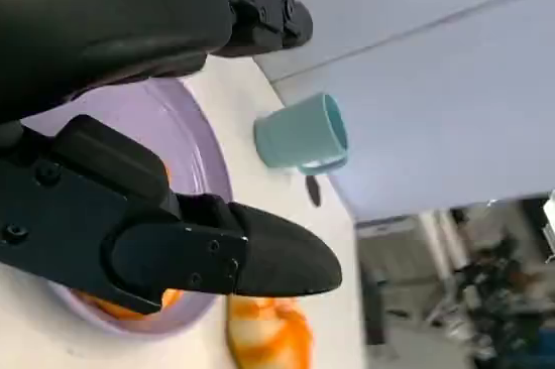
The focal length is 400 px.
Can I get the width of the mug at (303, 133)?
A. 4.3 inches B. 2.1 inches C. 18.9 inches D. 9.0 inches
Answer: A
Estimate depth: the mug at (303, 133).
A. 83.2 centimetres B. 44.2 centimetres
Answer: B
